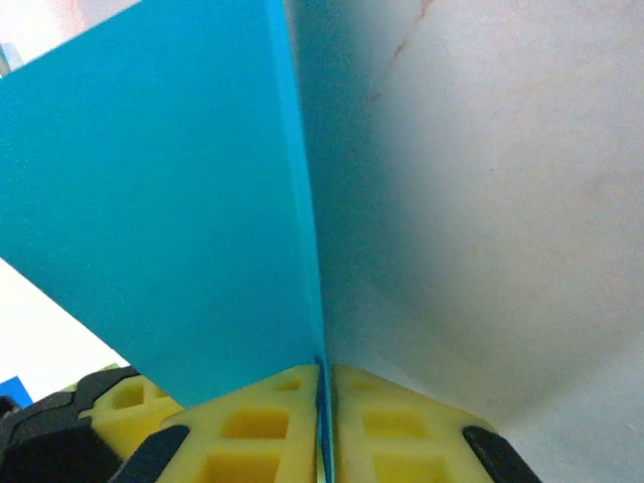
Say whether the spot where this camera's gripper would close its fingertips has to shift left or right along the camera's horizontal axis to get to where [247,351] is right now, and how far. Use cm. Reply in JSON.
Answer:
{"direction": "left", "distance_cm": 2.0}

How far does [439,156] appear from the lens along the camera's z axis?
6.7cm

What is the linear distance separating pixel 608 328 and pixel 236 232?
6.7 cm

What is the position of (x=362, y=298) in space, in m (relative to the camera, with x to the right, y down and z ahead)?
(0.011, 0.014, 0.098)

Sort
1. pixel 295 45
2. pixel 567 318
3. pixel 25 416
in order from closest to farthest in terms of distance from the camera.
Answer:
pixel 567 318 → pixel 295 45 → pixel 25 416

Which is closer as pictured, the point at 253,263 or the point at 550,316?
the point at 550,316

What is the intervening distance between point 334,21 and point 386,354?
2.98 inches

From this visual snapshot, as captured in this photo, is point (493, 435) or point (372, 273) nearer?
point (493, 435)

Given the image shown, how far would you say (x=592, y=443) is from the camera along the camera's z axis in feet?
0.216

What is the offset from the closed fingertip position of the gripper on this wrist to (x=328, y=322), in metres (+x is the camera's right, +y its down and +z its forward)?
(0.001, -0.010, 0.021)

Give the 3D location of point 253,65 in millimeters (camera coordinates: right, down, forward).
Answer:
(-12, -30, 68)

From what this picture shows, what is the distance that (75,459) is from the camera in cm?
11.8

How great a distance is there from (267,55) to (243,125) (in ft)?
0.042

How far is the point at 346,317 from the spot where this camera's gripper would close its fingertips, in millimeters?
19

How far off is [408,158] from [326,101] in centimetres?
2.3

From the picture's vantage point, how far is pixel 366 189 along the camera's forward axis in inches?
3.27

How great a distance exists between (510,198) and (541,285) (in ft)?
0.048

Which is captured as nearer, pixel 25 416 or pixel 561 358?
pixel 561 358

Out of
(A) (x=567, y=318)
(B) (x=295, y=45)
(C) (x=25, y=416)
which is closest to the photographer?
(A) (x=567, y=318)

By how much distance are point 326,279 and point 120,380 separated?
8.6 cm

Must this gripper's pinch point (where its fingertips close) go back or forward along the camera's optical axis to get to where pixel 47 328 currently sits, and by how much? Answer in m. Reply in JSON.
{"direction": "forward", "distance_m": 0.495}

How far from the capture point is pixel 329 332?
4.57 inches

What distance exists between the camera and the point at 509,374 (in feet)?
0.241

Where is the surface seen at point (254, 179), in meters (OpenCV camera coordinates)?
(-0.013, -0.012, 0.079)

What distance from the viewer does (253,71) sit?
69mm

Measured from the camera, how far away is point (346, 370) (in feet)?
0.280

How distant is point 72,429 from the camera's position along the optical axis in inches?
4.54
